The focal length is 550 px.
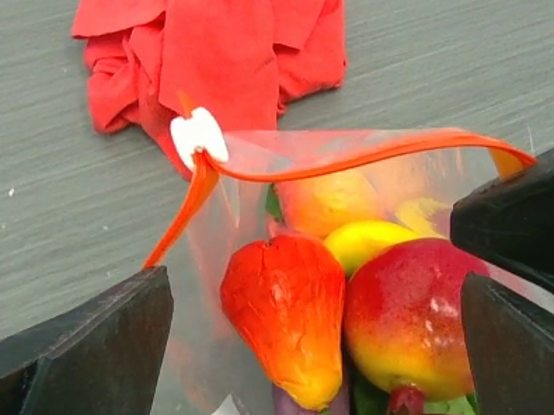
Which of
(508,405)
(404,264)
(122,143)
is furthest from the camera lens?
(122,143)

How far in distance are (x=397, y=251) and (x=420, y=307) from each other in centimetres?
3.3

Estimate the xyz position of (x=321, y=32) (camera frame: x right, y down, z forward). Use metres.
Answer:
(0.036, -0.136, 0.429)

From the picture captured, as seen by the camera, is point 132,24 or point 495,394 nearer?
point 495,394

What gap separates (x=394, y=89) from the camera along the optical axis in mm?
470

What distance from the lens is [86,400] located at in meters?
0.10

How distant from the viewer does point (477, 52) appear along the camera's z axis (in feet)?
1.63

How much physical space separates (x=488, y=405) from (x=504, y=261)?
0.04 metres

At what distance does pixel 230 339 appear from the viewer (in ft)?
1.15

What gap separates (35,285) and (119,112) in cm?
13.6

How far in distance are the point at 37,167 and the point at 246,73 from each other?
17.1cm

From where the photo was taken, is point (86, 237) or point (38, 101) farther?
point (38, 101)

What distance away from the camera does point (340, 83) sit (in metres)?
0.46

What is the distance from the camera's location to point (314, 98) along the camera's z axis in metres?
0.46

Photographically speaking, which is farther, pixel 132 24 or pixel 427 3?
pixel 427 3

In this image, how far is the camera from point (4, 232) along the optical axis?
39.6cm

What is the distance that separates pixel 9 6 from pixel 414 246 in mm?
442

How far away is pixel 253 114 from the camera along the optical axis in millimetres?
413

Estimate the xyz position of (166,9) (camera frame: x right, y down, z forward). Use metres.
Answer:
(-0.072, -0.131, 0.371)

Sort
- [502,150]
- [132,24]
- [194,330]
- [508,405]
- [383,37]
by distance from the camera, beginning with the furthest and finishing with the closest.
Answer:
[383,37], [132,24], [194,330], [502,150], [508,405]

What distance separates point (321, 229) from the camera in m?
0.30

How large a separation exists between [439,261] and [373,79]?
0.896 feet

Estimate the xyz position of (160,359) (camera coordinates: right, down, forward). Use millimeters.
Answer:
(-29, 39, 142)
